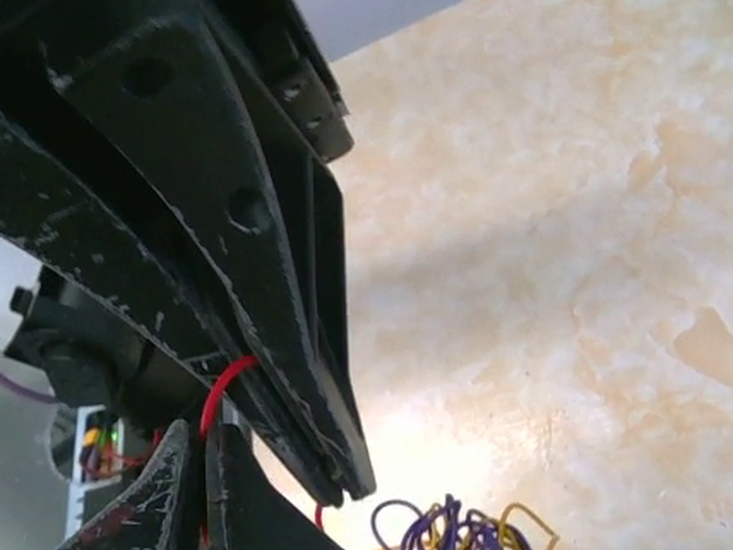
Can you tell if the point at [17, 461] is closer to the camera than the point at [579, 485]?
No.

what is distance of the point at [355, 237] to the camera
49.7 cm.

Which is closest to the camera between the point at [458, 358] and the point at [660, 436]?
The point at [660, 436].

